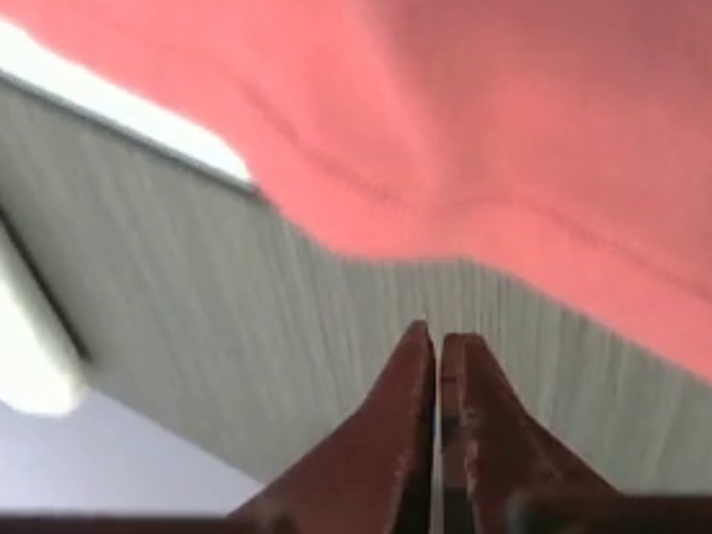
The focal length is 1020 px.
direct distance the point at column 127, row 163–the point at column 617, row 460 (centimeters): 15.4
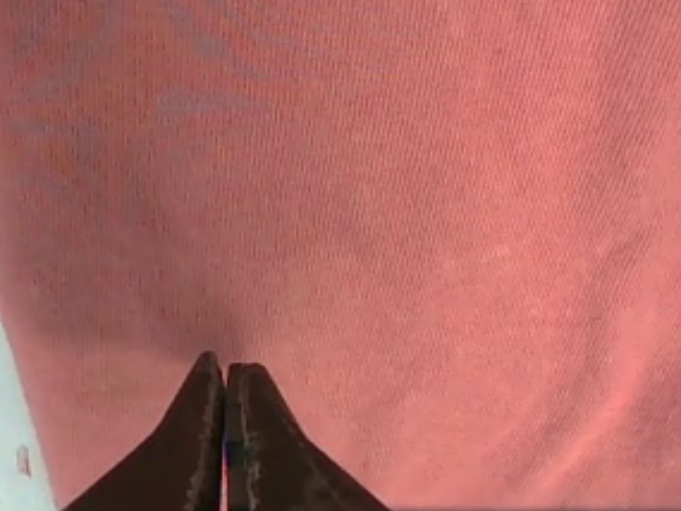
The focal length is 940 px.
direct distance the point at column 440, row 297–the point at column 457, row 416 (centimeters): 2.9
